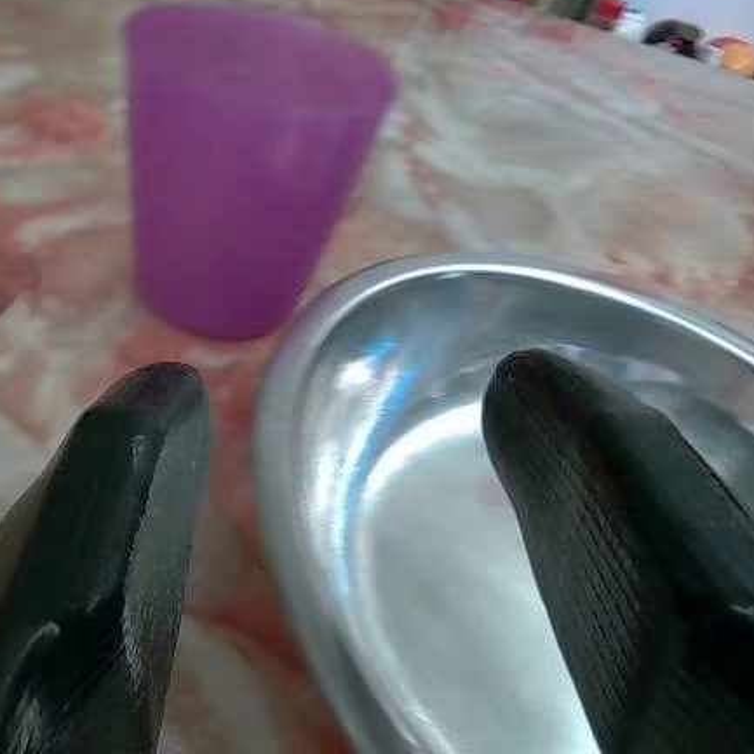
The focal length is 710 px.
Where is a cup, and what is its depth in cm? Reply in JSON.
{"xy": [249, 161], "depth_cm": 15.6}
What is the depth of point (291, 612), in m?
0.107
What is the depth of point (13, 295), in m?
0.203
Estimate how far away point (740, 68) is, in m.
1.288
